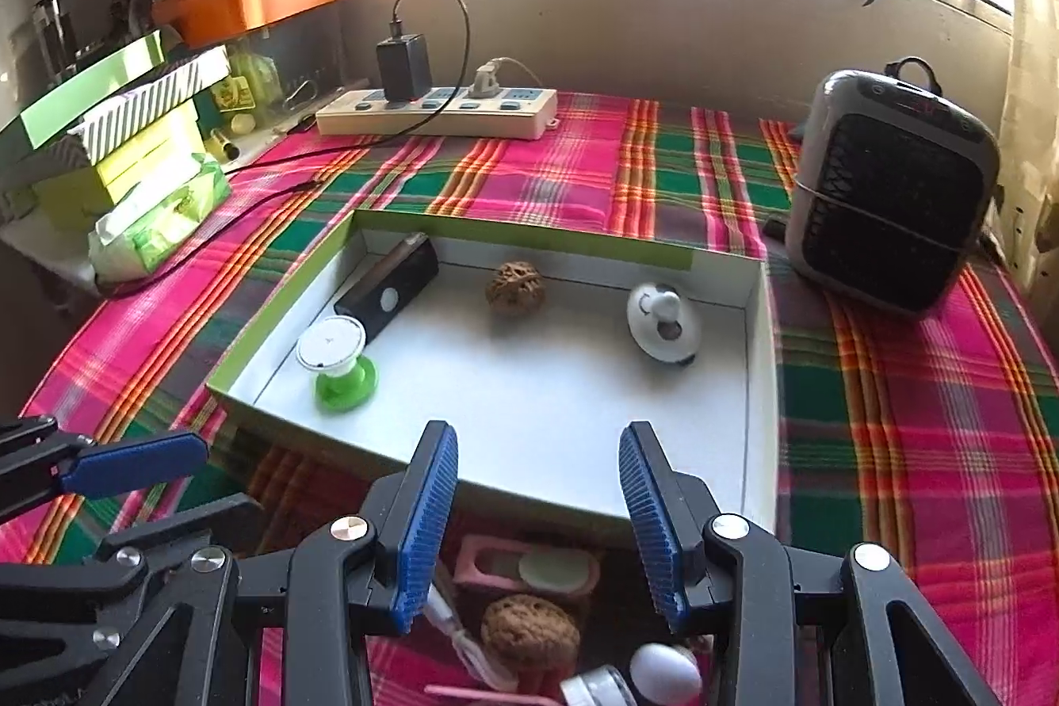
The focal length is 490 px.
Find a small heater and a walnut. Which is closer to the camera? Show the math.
Small heater: pixel (894, 193), depth ≈ 19.5 cm
Walnut: pixel (515, 288), depth ≈ 23.8 cm
Comparison: 19.5 < 23.8
Answer: small heater
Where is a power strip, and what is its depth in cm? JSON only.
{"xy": [485, 121], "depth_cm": 41.3}
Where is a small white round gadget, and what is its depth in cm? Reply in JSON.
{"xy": [662, 324], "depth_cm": 21.9}
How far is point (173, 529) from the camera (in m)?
0.092
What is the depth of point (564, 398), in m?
0.216
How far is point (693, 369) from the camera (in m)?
0.222
